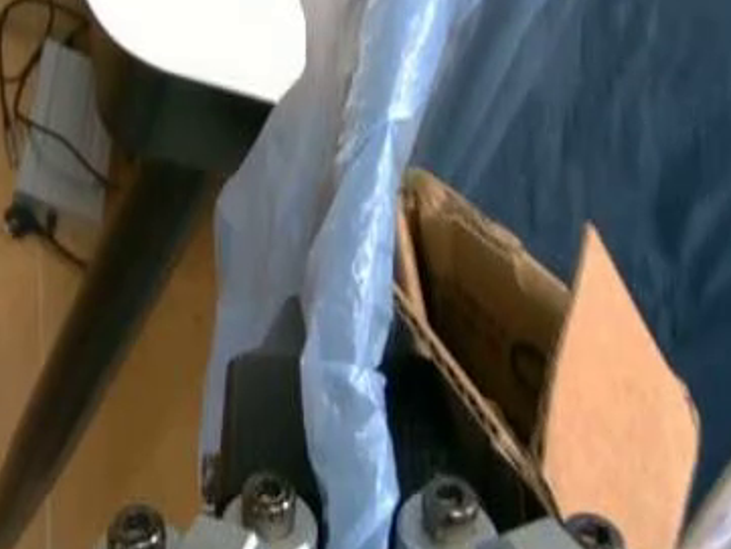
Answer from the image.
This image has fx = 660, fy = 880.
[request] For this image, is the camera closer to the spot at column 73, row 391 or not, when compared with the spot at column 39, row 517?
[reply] yes
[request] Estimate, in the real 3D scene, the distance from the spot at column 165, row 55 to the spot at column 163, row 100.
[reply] Approximately 0.6 in.
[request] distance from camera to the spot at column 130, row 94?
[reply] 8.7 in.
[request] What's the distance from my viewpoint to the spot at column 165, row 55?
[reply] Estimated at 8.4 in.
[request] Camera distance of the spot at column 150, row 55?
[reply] 8.3 in or so.
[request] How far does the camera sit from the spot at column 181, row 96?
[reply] Looks like 8.9 in.
